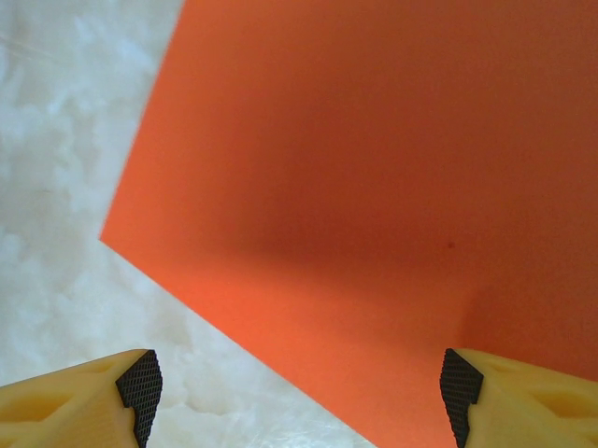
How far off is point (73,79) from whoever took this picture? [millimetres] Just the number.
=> 160
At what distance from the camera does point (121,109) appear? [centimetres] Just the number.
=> 14.9
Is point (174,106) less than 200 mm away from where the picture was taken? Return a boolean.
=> True
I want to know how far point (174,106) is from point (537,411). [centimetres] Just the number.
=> 14.0
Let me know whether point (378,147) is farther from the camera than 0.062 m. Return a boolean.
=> True
